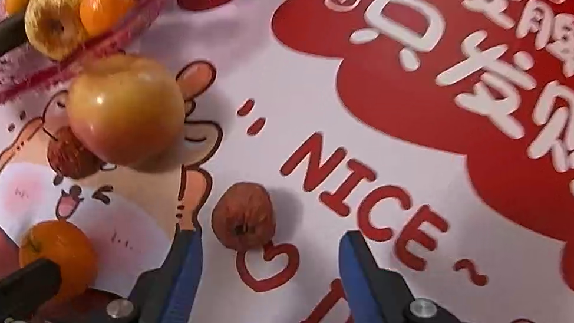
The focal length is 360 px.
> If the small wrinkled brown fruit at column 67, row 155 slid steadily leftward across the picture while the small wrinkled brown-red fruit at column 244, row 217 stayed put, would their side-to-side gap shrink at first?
No
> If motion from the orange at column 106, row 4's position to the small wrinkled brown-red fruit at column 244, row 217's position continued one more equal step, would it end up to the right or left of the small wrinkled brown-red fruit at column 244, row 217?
Right
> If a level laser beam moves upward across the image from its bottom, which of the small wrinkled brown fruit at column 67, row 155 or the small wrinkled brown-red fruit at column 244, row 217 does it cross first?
The small wrinkled brown-red fruit
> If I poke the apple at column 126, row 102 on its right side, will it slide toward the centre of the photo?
No
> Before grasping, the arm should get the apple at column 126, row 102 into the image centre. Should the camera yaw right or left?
Left
